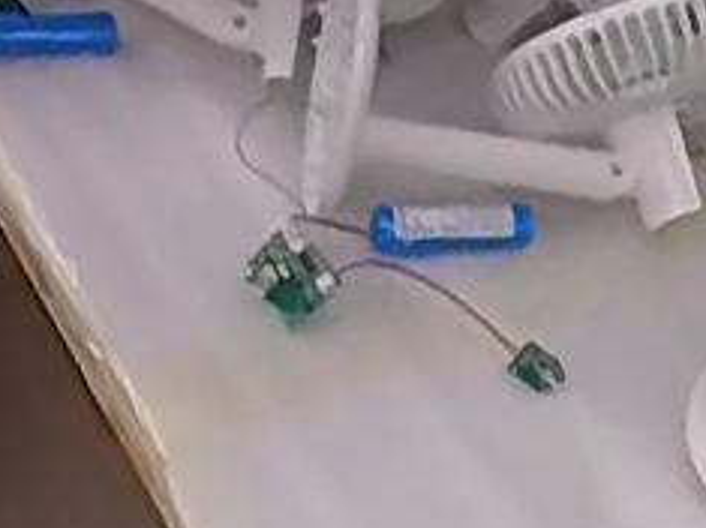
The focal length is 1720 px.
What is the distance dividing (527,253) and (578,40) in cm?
9.4

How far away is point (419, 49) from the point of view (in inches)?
32.82

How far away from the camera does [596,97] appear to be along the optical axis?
27.29 inches

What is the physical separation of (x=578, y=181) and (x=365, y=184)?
91 mm

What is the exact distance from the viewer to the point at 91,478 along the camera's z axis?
1538 millimetres

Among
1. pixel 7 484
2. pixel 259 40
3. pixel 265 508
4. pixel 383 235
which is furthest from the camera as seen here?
pixel 7 484

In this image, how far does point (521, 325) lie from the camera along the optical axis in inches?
27.14

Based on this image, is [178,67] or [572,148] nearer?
[572,148]

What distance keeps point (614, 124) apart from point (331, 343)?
14.8cm

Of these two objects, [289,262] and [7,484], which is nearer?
[289,262]

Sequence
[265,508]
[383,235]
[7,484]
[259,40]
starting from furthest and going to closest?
[7,484]
[259,40]
[383,235]
[265,508]

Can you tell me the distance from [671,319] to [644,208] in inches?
2.62

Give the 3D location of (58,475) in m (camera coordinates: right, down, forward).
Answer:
(-0.259, 0.186, 1.534)

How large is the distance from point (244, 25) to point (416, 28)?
8.9 cm

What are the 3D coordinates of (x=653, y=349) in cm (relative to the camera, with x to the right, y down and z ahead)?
(11.6, 3.3, 66.6)

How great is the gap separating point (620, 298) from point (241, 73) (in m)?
0.211

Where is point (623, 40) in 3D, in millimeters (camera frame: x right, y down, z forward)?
(108, -89, 680)

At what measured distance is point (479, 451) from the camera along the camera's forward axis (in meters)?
0.645

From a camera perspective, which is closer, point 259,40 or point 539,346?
point 539,346

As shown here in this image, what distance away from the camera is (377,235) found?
27.78 inches

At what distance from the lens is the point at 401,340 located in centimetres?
68.1

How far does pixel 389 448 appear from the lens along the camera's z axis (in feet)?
2.128

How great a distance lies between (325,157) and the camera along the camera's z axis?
0.704 meters
